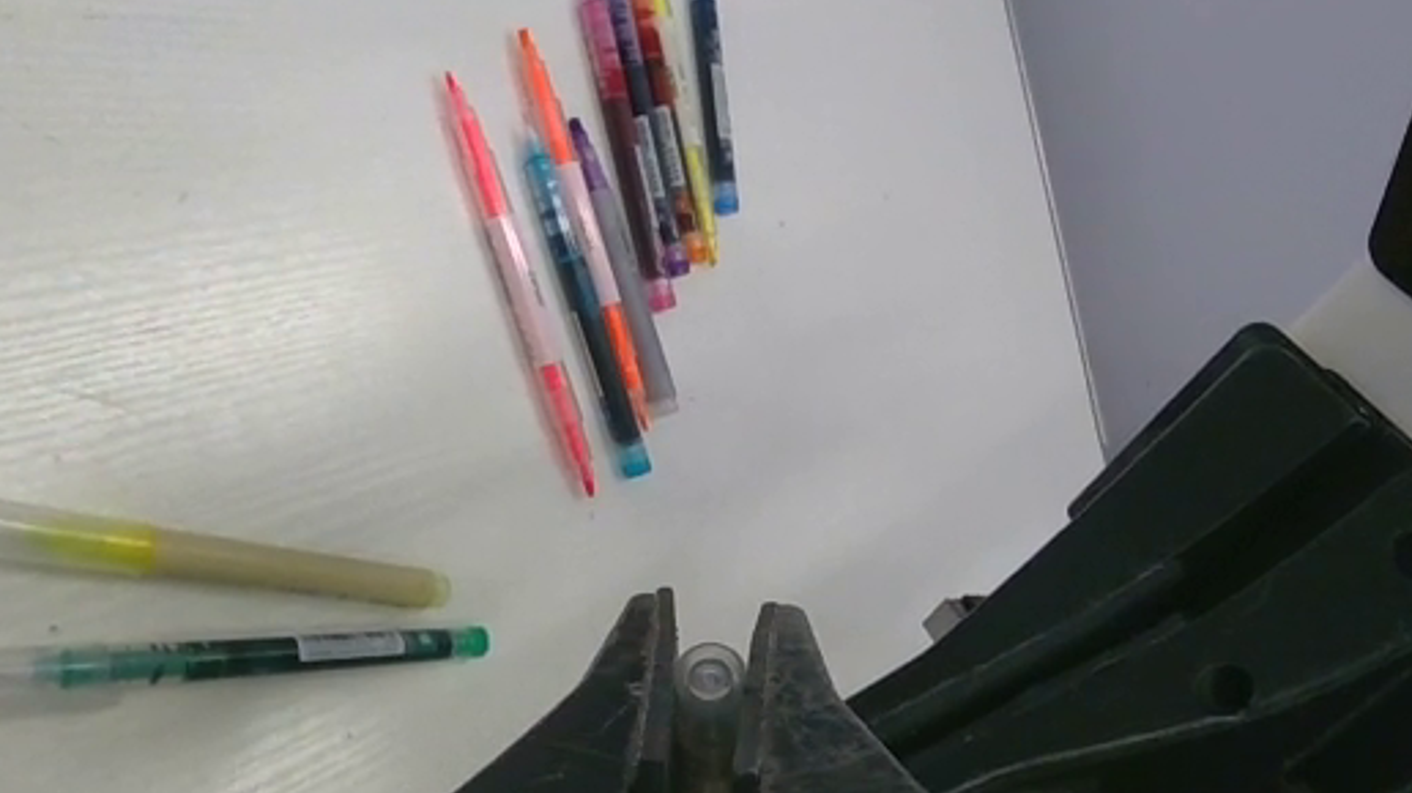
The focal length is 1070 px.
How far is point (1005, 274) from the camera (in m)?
0.618
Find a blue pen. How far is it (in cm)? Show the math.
Position in the image: (543, 173)
Endpoints: (528, 138), (638, 473)
Apparent span = √((638 − 528)² + (473 − 138)²) = 353 px
True span ≈ 11.6 cm
Distance = focal length × true span ÷ apparent span = 1070 × 11.6 ÷ 353 = 35.2 cm
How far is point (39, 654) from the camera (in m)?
0.228
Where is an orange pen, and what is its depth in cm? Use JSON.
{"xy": [543, 97], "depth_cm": 34.9}
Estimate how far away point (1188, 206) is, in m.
0.686
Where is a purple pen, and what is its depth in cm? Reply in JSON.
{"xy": [658, 378], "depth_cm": 37.5}
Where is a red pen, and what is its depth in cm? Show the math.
Position in the image: (518, 280)
Endpoints: (450, 74), (591, 496)
Apparent span = √((591 − 450)² + (496 − 74)²) = 445 px
True span ≈ 13.7 cm
Distance = focal length × true span ÷ apparent span = 1070 × 13.7 ÷ 445 = 32.9 cm
